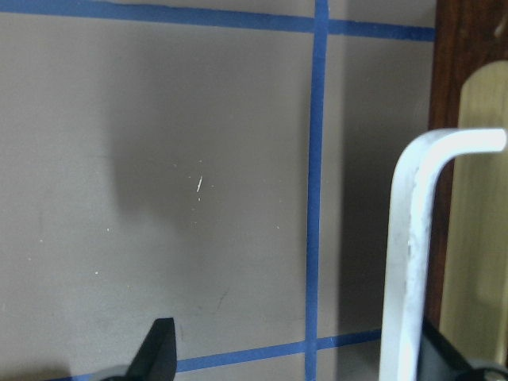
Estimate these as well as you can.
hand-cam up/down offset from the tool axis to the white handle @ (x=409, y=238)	4.0 cm up
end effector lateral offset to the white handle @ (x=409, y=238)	4.9 cm to the right
